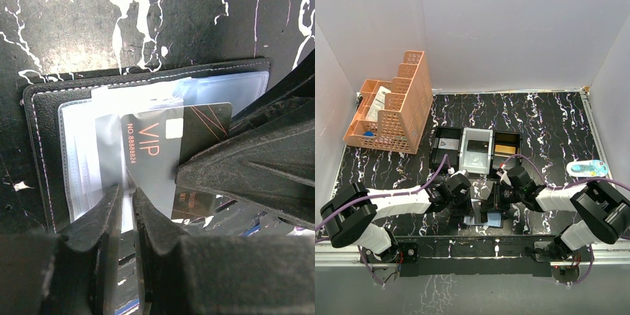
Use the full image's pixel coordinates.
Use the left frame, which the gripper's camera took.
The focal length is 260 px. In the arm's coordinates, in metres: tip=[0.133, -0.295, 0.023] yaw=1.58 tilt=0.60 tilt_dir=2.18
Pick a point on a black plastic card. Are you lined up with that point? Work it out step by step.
Black plastic card: at (153, 141)
Going straight down, the gripper lands at: (126, 191)
Offset right in the picture ≈ 0.013 m
Offset up in the picture ≈ 0.033 m
Picture right, in the arm's axes = (cos(yaw), sin(yaw)) = (cos(1.58), sin(1.58)) = (-0.009, 1.000)
Picture up, in the arm's axes = (-sin(yaw), cos(yaw)) = (-1.000, -0.009)
Move = offset right × picture right + offset up × picture up = 0.013 × (-0.009, 1.000) + 0.033 × (-1.000, -0.009) = (-0.033, 0.013) m
Goal = tip + move = (0.133, -0.295) + (-0.033, 0.013) = (0.100, -0.282) m
Distance to move = √((-0.033)² + 0.013²) = 0.035 m
Lined up (within 0.02 m)? 0.035 ≥ 0.02, so no
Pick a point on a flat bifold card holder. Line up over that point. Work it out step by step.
Flat bifold card holder: at (40, 157)
Going straight down, the gripper lands at: (126, 191)
Offset right in the picture ≈ -0.041 m
Offset up in the picture ≈ 0.030 m
Picture right, in the arm's axes = (cos(yaw), sin(yaw)) = (cos(1.58), sin(1.58)) = (-0.009, 1.000)
Picture up, in the arm's axes = (-sin(yaw), cos(yaw)) = (-1.000, -0.009)
Move = offset right × picture right + offset up × picture up = -0.041 × (-0.009, 1.000) + 0.030 × (-1.000, -0.009) = (-0.030, -0.041) m
Goal = tip + move = (0.133, -0.295) + (-0.030, -0.041) = (0.103, -0.336) m
Distance to move = √((-0.030)² + (-0.041)²) = 0.051 m
Lined up to begin with (within 0.02 m)? 0.051 ≥ 0.02, so no
